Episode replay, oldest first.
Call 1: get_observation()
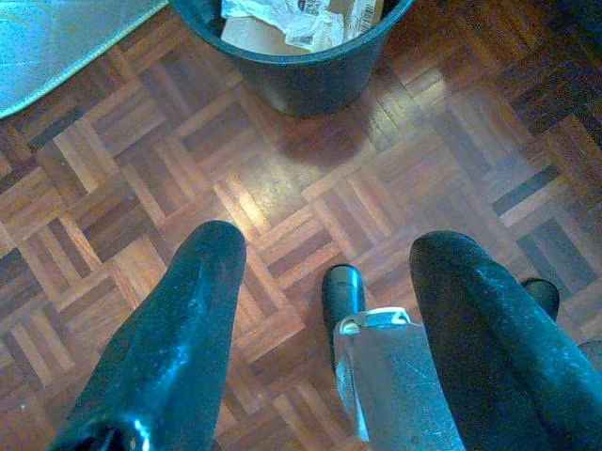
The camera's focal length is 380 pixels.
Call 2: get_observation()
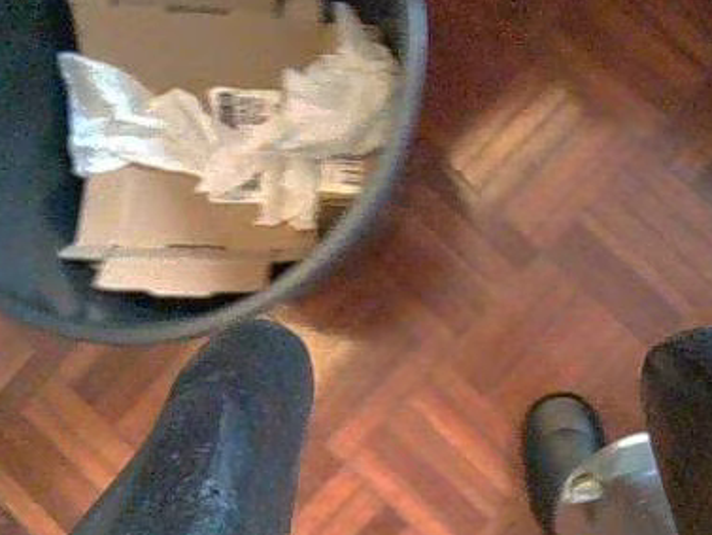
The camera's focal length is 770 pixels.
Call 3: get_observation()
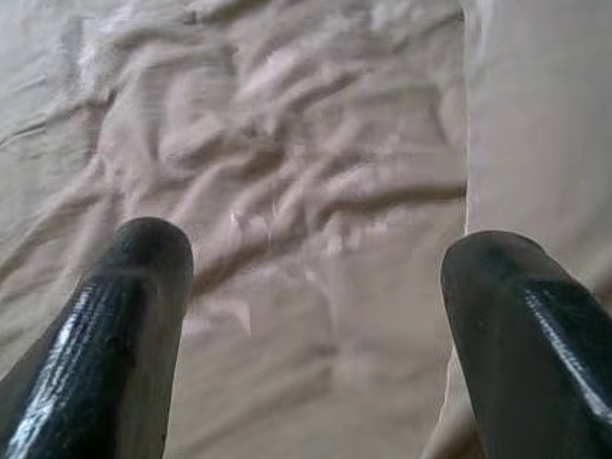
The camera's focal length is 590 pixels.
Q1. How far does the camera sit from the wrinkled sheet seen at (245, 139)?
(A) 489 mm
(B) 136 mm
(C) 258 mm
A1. A

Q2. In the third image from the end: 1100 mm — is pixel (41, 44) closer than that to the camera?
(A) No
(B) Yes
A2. B

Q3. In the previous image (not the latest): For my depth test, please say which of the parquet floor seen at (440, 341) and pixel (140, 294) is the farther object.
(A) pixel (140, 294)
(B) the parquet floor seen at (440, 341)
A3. B

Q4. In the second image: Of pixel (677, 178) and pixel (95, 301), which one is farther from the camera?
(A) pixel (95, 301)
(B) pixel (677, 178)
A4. B

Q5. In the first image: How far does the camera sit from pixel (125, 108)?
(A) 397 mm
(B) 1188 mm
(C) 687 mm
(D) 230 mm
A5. C

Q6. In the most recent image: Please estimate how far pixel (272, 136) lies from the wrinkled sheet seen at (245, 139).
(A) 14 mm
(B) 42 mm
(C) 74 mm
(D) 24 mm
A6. D

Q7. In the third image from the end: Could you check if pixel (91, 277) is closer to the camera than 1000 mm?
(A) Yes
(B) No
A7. A

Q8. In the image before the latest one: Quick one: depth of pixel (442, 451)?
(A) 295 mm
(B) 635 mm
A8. B

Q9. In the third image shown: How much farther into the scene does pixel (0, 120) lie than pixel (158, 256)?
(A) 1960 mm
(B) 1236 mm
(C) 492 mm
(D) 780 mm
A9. C

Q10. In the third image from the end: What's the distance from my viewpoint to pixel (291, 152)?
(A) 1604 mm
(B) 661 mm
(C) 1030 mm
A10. B

